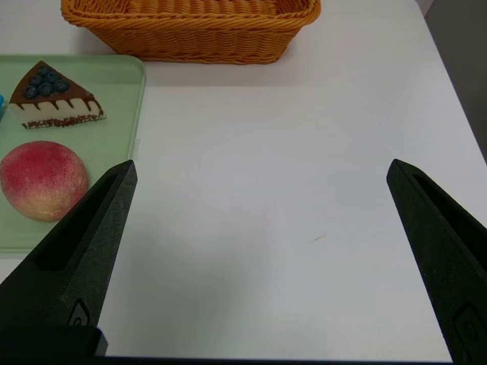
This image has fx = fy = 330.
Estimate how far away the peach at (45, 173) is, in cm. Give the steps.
Real size ≈ 7.0 cm
Opposite edges: (13, 207), (70, 149)
Size in the image = √((70 - 13)² + (207 - 149)²) = 81 px
Depth = focal length · real size / size in the image = 330 · 7.0 / 81 = 28.5 cm
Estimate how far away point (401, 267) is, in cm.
31.4
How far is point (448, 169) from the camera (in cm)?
36.6
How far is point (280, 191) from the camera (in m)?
0.353
